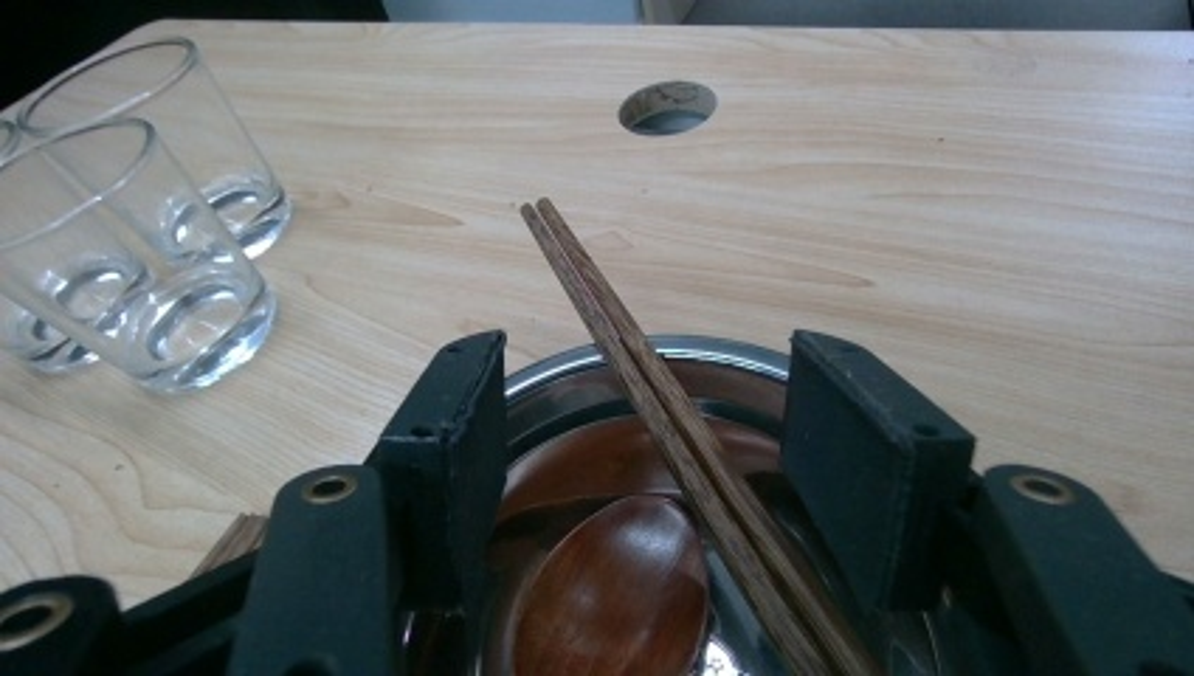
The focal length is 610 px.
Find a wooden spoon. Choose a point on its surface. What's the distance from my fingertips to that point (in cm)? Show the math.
Where the fingertips would meet: at (643, 373), depth ~ 11.2 cm
Wooden spoon: at (615, 606), depth ~ 14.4 cm
Forward = object depth - fingertip depth = 14.4 - 11.2 = 3.2 cm
Right of the fingertips ~ -0.4 cm
Down from the fingertips ~ 5.7 cm
Total distance = sqrt(forward**2 + right**2 + down**2) = sqrt(3.2**2 + (-0.4)**2 + 5.7**2) = 6.5 cm
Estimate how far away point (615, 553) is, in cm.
15.3
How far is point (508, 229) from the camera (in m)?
0.273
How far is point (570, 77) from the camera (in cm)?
34.7
